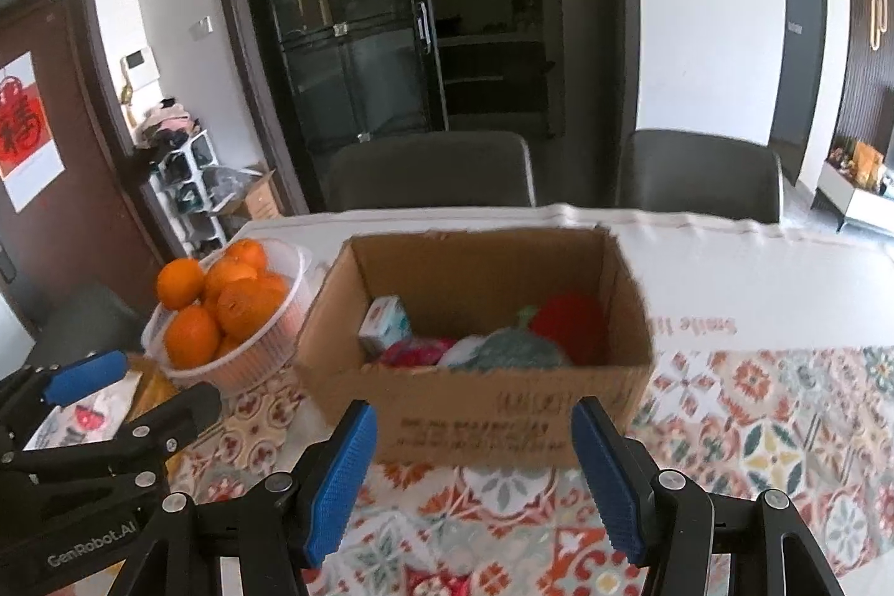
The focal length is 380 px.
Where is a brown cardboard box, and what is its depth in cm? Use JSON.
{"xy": [458, 283], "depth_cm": 35.4}
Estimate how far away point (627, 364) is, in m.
0.261
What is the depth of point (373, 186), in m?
0.654
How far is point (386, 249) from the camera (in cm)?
33.2
